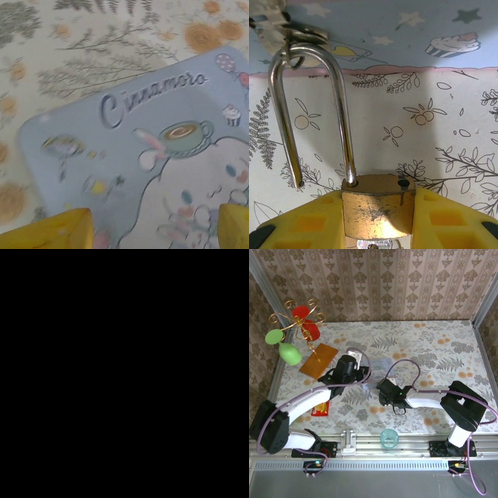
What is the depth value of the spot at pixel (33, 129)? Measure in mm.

170 mm

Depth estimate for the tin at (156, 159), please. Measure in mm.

172 mm

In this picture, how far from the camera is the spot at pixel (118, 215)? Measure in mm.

157 mm

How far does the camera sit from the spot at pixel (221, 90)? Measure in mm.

200 mm

